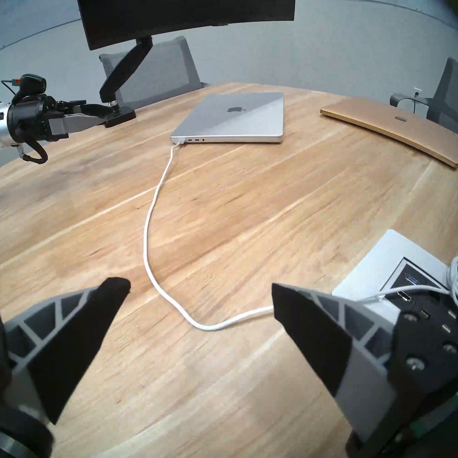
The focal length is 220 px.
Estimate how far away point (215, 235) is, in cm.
25.6
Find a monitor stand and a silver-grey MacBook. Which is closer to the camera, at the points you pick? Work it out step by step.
Monitor stand: at (132, 59), depth ≈ 56.6 cm
Silver-grey MacBook: at (247, 116), depth ≈ 47.0 cm
Depths: 47.0 < 56.6
Closer: silver-grey MacBook
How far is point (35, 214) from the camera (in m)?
0.349
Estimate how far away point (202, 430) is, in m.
0.129
